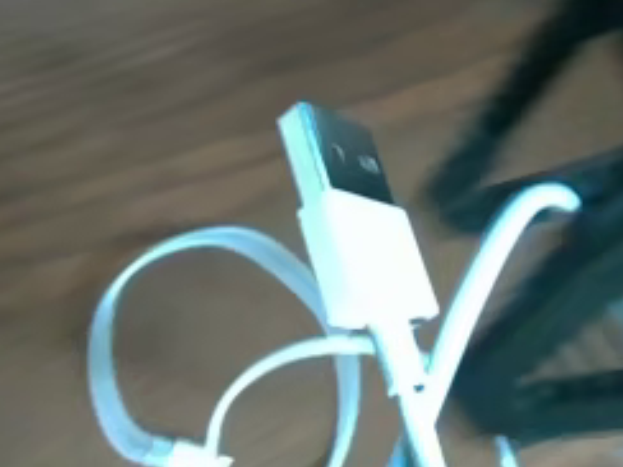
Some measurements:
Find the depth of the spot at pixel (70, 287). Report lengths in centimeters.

33.1 cm.

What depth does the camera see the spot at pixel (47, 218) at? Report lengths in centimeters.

33.8 cm.

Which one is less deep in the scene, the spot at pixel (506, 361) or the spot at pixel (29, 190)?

The spot at pixel (506, 361).

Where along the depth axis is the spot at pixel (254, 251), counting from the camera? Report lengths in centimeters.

35.7 cm.

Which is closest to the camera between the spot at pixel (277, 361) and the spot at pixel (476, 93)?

The spot at pixel (277, 361).

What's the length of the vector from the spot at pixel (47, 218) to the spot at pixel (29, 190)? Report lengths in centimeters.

1.4 cm.

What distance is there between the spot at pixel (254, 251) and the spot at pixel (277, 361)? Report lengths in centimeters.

4.8 cm.

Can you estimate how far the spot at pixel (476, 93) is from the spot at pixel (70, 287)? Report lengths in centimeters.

21.9 cm.

